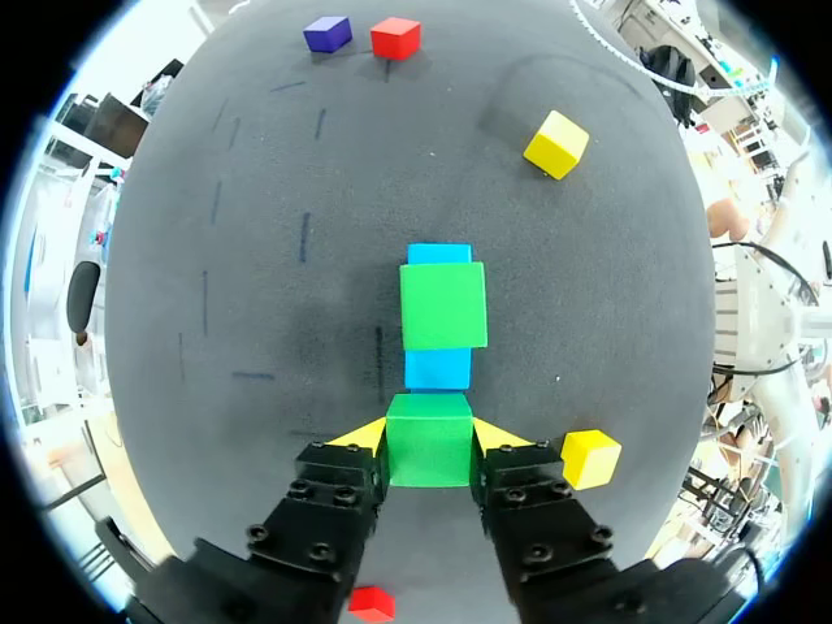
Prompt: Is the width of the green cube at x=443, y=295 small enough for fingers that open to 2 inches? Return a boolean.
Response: True

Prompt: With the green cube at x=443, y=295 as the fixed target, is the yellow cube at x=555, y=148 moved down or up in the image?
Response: down

